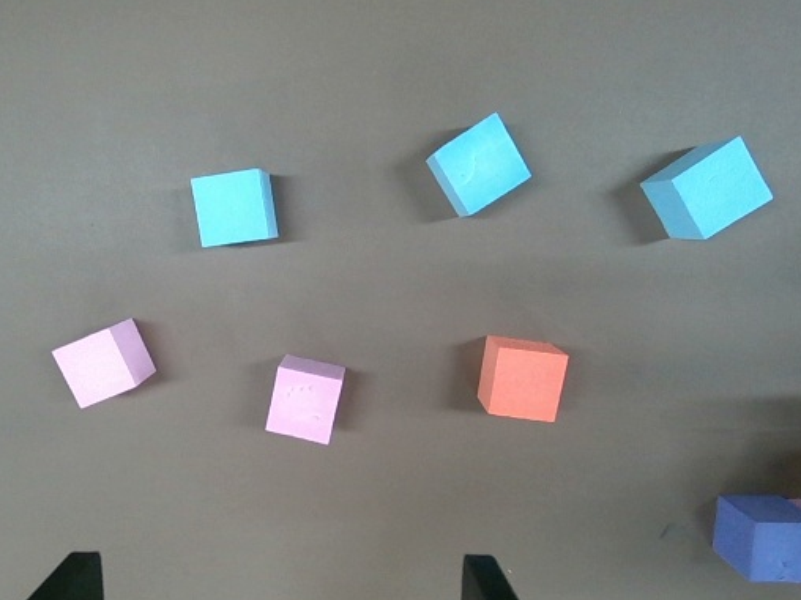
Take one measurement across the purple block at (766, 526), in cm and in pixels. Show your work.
Physical span ~ 7.9 cm
Endpoints: (766, 496), (766, 580)
Apparent span = 580 - 496 = 84 px
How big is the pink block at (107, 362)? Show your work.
Physical span ~ 7.9 cm
Endpoints: (66, 380), (145, 347)
Apparent span = sqrt((145 - 66)**2 + (380 - 347)**2) = 86 px
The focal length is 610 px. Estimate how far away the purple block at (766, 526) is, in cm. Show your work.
Distance from the camera = focal length * physical span / apparent span = 610 * 7.9 / 84 = 57.4 cm
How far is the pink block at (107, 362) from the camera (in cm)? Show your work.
Distance from the camera = focal length * physical span / apparent span = 610 * 7.9 / 86 = 56.0 cm
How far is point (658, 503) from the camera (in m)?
0.617
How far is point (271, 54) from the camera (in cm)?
55.0
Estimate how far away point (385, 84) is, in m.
0.549
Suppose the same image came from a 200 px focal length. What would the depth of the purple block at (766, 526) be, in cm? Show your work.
Distance from the camera = focal length * physical span / apparent span = 200 * 7.9 / 84 = 18.8 cm
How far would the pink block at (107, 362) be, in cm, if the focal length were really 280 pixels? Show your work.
Distance from the camera = focal length * physical span / apparent span = 280 * 7.9 / 86 = 25.7 cm
